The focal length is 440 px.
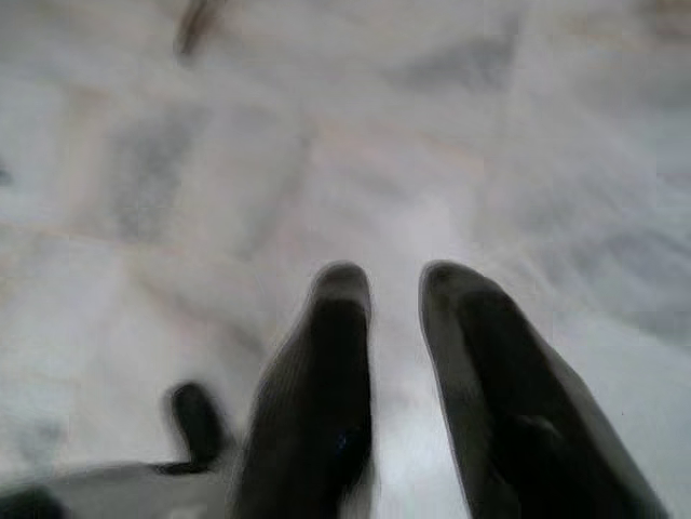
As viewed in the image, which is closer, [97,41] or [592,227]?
[592,227]

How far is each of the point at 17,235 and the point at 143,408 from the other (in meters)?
0.407

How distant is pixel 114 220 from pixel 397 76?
21.80 inches

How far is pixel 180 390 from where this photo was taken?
652 mm

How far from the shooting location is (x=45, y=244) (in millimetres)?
766

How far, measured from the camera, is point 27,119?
0.815 meters

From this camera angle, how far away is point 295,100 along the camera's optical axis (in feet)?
2.507

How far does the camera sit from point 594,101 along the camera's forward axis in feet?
2.380

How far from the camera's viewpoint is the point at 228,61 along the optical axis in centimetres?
78.5

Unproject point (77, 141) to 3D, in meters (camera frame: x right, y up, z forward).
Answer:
(-0.494, 0.209, 0.794)

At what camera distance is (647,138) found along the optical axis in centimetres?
70.3

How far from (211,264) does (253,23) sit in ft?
1.499

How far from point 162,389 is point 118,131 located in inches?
18.45

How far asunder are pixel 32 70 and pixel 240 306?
2.092 ft

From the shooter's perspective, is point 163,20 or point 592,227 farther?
point 163,20

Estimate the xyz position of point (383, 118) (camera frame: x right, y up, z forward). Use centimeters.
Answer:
(6.7, 23.2, 73.9)

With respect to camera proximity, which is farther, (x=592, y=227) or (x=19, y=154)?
(x=19, y=154)

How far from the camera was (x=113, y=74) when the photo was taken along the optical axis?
31.66 inches

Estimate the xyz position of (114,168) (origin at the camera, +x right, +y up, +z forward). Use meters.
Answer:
(-0.412, 0.154, 0.773)

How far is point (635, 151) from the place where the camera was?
689mm

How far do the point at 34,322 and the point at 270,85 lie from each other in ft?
1.901
